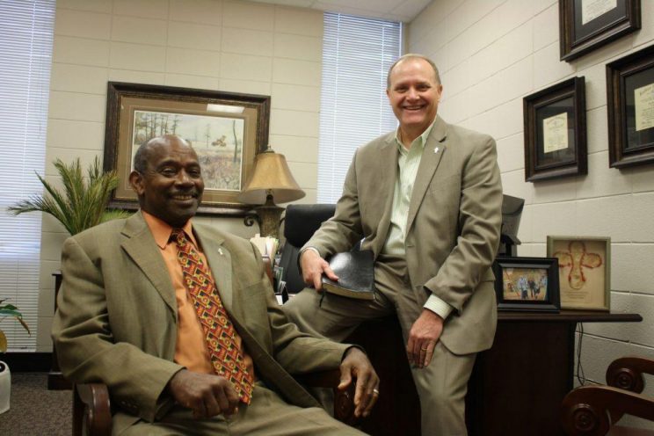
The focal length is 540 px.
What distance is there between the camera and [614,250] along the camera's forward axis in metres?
2.41

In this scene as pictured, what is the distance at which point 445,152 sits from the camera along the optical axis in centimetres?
182

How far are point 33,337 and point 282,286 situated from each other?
2491 millimetres

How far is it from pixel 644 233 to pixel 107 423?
2139mm

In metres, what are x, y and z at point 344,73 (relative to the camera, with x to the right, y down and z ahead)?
(0.15, -1.23, 4.63)

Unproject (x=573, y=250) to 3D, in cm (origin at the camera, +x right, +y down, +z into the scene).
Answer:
(99, 13, 218)

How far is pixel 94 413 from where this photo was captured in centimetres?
112

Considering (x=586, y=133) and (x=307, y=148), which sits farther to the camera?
(x=307, y=148)

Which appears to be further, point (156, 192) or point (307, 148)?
point (307, 148)

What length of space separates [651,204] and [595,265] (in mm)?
377

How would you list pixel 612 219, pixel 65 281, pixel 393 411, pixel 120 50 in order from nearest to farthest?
pixel 65 281
pixel 393 411
pixel 612 219
pixel 120 50

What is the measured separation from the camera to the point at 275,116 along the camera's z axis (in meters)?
4.40

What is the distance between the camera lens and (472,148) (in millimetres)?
1801

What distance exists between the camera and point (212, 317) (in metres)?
1.47

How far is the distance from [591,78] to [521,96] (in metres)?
0.54

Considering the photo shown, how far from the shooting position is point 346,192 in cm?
207

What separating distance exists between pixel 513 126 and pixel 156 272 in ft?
7.89

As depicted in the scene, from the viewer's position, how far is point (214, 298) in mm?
1518

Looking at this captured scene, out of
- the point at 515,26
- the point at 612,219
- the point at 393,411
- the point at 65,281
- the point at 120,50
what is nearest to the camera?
the point at 65,281

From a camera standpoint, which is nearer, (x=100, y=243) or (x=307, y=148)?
(x=100, y=243)

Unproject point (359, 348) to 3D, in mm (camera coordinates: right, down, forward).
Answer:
(86, 350, 1457)

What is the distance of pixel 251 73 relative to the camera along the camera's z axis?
14.3ft

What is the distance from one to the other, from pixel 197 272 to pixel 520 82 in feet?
7.68
